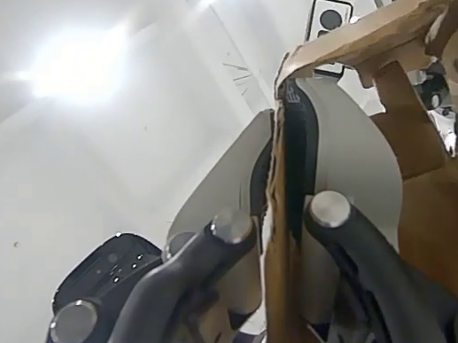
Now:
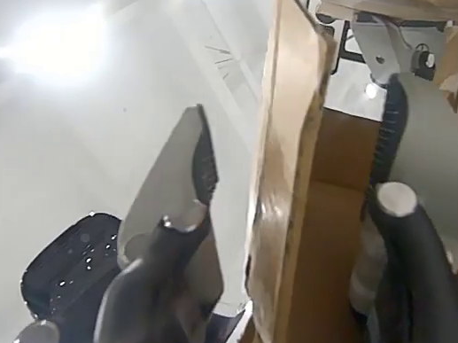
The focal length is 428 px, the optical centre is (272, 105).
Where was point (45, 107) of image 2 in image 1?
[68, 128]
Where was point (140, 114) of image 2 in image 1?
[160, 133]
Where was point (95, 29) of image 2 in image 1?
[115, 50]
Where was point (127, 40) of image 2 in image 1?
[146, 60]
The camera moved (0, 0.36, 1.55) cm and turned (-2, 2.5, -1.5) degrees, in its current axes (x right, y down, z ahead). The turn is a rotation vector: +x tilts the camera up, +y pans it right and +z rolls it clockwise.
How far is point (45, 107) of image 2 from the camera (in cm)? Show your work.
Same point in image 1: (68, 128)
Lens distortion: too large to triangulate
Depth by eye ≈ 358.5 cm
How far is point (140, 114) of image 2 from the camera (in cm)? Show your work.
Same point in image 1: (160, 133)
Lens distortion: small
Corrected for the turn = (160, 133) rotated by (2, -2.5, 1.5) degrees = (139, 115)
Shift in x = 139 - 140 = -1 px, too small to triangulate
Depth by eye ≈ 407.5 cm
